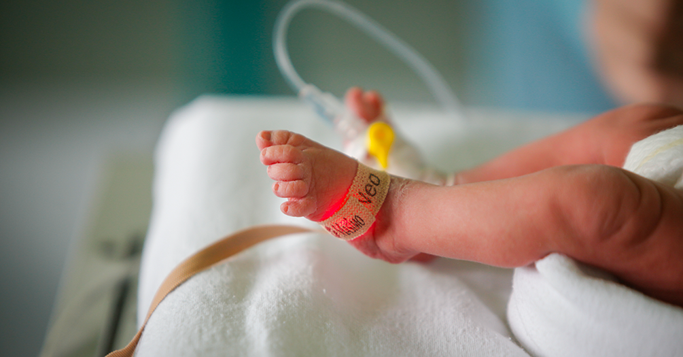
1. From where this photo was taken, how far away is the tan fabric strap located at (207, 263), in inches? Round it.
8 in from the camera.
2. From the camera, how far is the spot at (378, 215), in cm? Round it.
Around 20 cm.
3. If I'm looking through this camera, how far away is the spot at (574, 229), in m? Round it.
Looks like 0.18 m.
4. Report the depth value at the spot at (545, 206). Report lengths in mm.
Looks like 176 mm.
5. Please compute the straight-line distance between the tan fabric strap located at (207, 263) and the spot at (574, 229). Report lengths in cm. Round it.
My estimate is 12 cm.
